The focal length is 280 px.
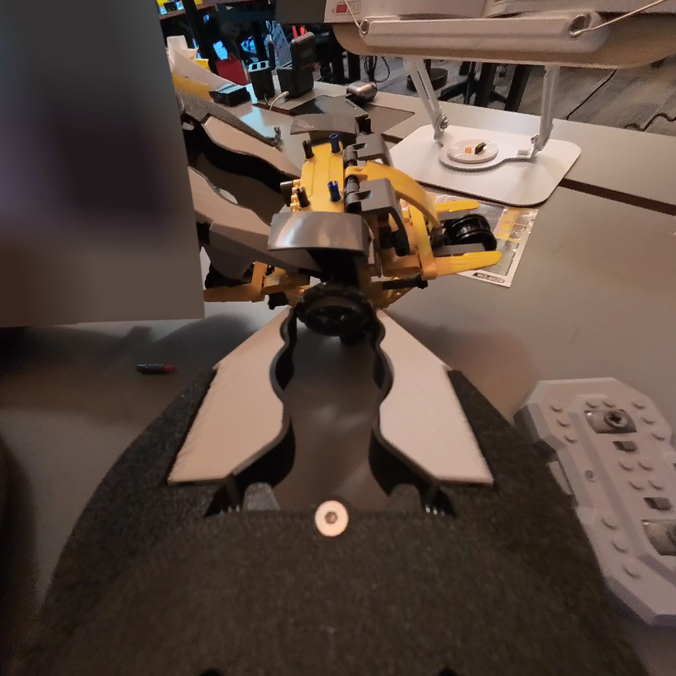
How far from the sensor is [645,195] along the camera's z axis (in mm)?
297

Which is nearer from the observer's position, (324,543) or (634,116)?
(324,543)

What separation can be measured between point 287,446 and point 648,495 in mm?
165

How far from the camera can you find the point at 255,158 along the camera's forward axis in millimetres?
182

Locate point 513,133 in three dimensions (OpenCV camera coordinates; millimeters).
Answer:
(254, -297, 411)

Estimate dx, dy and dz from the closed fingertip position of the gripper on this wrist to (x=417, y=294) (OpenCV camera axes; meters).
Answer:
(0.073, -0.025, 0.106)

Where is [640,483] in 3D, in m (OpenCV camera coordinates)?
(0.136, 0.065, 0.127)

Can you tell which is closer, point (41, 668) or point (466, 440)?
point (41, 668)

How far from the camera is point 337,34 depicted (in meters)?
0.321

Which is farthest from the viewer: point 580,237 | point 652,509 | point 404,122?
point 404,122

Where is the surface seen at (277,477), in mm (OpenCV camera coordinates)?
(-16, 36, 73)

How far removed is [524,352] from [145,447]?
0.773ft

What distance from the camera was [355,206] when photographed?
14.0 centimetres

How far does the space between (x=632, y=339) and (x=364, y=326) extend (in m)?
0.210

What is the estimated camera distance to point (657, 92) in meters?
2.036

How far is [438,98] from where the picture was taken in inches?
88.43

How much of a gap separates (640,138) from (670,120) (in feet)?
8.043

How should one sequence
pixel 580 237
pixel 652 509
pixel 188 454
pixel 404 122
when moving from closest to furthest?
1. pixel 188 454
2. pixel 652 509
3. pixel 580 237
4. pixel 404 122

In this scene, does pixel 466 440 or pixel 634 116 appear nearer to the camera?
pixel 466 440

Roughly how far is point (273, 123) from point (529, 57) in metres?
0.477

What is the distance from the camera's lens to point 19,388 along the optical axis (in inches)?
9.93

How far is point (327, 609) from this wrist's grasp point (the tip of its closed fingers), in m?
0.124

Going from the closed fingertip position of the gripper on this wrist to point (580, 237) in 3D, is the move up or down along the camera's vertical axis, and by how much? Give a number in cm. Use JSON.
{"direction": "up", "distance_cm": 8.2}

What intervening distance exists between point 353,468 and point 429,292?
0.164 meters

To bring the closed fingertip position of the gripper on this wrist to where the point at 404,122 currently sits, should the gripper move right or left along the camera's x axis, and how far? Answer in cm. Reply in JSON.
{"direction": "right", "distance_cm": 11.3}

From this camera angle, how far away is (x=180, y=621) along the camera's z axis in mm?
41

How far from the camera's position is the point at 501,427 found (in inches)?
2.94
